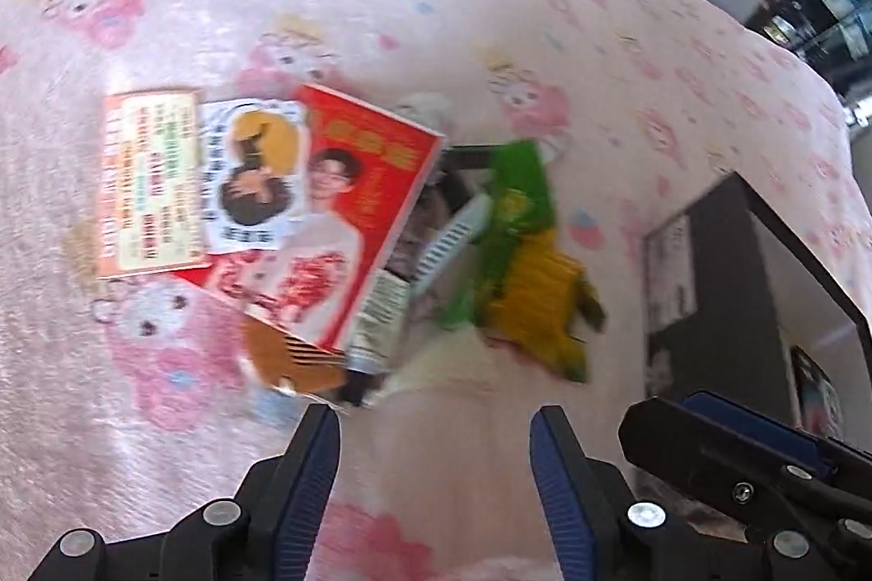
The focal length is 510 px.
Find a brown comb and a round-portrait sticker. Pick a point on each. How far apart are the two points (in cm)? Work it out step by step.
Brown comb: at (293, 361), depth ~ 22.5 cm
Round-portrait sticker: at (253, 171), depth ~ 24.6 cm
Difference in the image plane ~ 9.7 cm
Depth difference = 24.6 - 22.5 = 2.1 cm
Distance = sqrt(difference in the image plane**2 + depth difference**2) = sqrt(9.7**2 + 2.1**2) = 9.9 cm
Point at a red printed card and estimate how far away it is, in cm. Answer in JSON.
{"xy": [351, 212], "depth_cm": 25.8}
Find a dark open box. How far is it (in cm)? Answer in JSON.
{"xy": [755, 278], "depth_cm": 29.9}
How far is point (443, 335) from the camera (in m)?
0.271
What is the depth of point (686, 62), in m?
0.682
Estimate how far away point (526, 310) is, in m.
0.285
